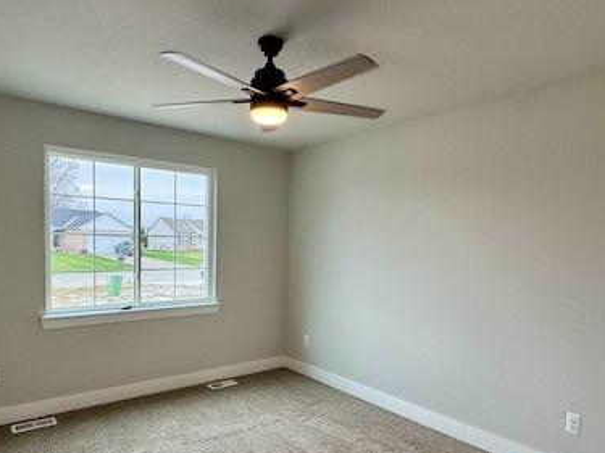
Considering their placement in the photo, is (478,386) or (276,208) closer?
(478,386)

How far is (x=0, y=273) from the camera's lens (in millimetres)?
3148

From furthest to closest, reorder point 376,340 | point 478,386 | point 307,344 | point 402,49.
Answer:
point 307,344
point 376,340
point 478,386
point 402,49

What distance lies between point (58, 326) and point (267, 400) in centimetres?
188

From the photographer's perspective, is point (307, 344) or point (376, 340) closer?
point (376, 340)

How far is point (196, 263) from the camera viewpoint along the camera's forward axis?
171 inches

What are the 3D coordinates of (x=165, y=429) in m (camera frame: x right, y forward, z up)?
(-1.05, 3.12, -1.55)

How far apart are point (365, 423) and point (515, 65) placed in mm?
2697

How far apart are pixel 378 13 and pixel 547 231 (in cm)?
178

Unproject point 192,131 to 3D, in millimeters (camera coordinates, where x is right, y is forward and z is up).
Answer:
(-1044, 4159, 868)

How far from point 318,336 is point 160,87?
2789 millimetres

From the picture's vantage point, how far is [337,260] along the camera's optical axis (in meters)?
4.35

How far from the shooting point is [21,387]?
3188 millimetres

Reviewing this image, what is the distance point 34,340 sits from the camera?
326cm

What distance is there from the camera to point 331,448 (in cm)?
296

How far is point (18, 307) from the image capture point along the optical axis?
10.5ft

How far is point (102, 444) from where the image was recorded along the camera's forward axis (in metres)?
2.84

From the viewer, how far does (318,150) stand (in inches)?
182

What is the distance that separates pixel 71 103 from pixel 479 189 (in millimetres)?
3150

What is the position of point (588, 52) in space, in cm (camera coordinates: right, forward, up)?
(149, 251, 89)

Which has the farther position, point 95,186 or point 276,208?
point 276,208

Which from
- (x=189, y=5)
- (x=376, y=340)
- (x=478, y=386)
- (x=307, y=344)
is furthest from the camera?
(x=307, y=344)

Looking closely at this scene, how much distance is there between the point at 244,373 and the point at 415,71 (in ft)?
10.8
